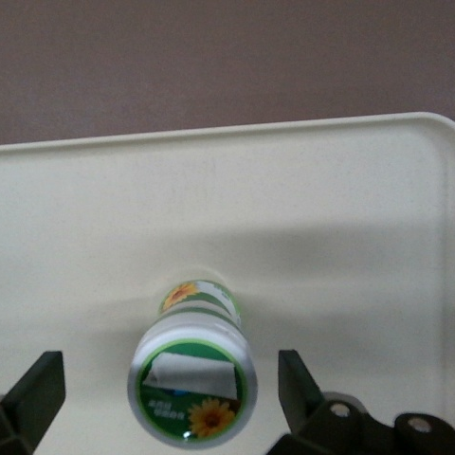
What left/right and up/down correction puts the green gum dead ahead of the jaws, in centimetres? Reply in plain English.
Aligning the claw with the green gum in the gripper's own frame takes 0.9 centimeters to the right and 0.6 centimeters down.
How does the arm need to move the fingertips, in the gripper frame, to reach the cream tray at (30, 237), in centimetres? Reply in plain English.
For the tool tip to get to the cream tray, move it 9.5 centimeters to the left, 3.7 centimeters up and 8.1 centimeters forward.
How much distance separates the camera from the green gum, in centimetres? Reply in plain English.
The image puts the green gum at a depth of 14.6 centimeters.
